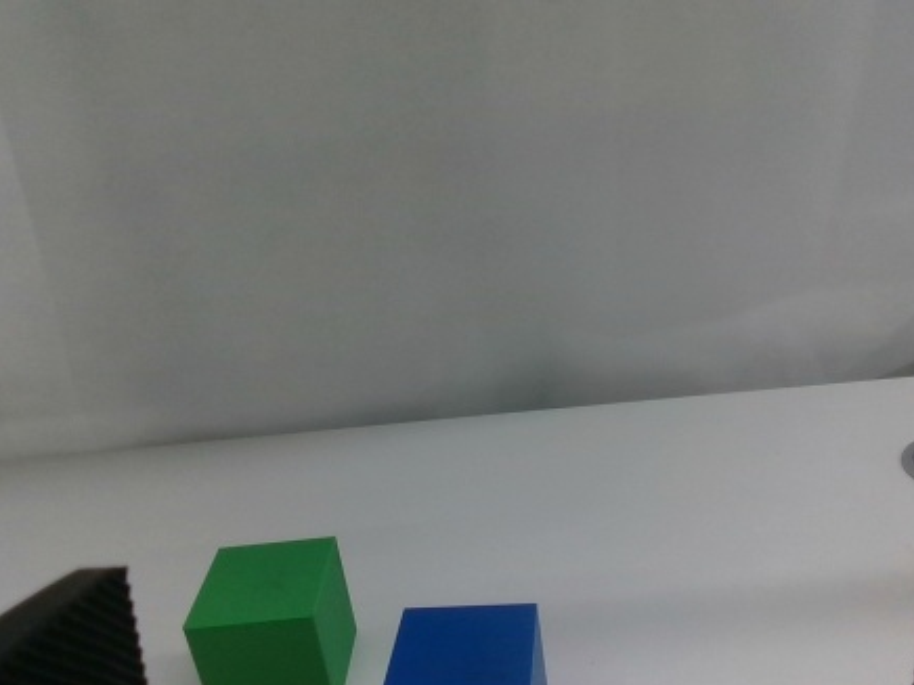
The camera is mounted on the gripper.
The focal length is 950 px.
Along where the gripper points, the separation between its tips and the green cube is 20.1 cm.
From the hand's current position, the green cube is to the left.
